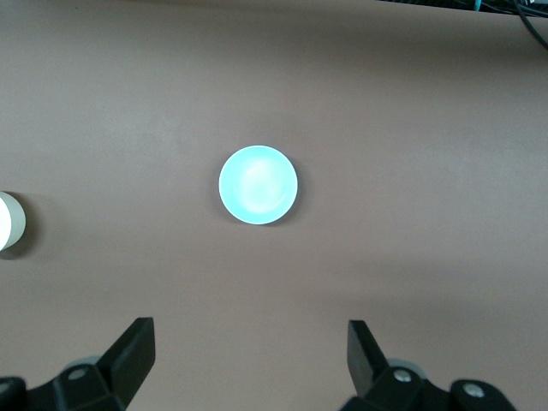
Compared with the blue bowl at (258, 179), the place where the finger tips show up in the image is lower.
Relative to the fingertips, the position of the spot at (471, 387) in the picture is lower.
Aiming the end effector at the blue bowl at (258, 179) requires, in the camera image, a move up.
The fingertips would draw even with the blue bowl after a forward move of 391 millimetres.
